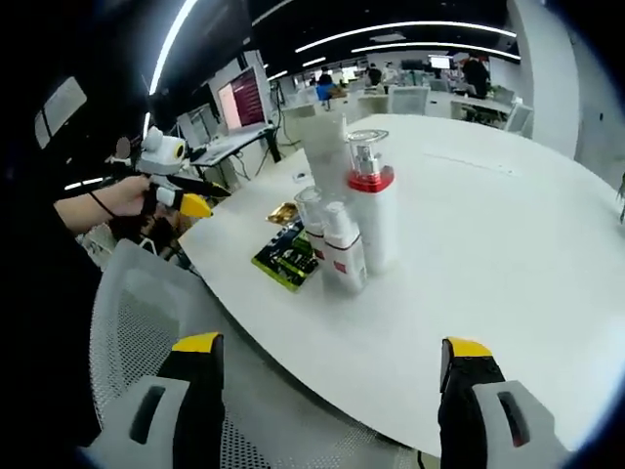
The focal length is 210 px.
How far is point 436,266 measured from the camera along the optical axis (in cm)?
23.8

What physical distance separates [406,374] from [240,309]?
226 mm

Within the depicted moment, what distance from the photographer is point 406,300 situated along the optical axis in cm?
21.7

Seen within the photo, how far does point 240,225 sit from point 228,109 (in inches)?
25.28

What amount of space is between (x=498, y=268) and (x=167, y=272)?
20.18 inches

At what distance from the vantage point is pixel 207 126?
3.607m

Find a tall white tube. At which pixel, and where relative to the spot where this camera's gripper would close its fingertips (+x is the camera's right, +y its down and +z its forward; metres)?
(322,151), offset (-0.015, -0.146, 0.064)

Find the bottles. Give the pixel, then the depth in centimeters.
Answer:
(347, 220), 17.5 centimeters

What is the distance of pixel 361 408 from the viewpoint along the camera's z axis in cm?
14.3

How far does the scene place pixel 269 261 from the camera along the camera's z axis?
31.6 cm

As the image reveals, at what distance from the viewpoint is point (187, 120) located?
3.393 m

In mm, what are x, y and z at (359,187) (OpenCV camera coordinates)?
(30, -50, 179)

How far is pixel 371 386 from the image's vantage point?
0.158 meters

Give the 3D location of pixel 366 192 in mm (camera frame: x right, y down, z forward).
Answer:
(36, -44, 177)

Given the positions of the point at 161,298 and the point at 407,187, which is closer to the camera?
the point at 161,298

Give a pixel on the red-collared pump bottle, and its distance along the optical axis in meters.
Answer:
[371, 200], 0.179 meters

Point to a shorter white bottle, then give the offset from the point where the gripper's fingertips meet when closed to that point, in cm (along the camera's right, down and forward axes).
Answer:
[342, 249], offset (0.3, -4.9, 5.8)

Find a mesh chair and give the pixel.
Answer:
(137, 293)

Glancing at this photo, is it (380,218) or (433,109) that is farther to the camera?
(433,109)

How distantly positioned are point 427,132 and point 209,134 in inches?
191.48

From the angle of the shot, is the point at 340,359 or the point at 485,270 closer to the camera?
the point at 340,359

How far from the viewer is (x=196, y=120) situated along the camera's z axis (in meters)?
3.462
